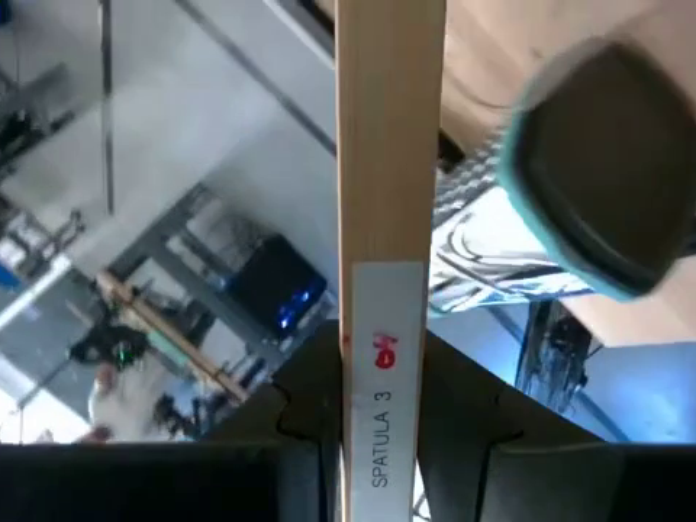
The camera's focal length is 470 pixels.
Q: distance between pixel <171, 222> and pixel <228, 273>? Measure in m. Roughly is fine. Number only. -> 0.5
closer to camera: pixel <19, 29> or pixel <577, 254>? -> pixel <577, 254>
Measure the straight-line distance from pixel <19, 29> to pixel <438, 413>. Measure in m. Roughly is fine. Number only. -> 3.7
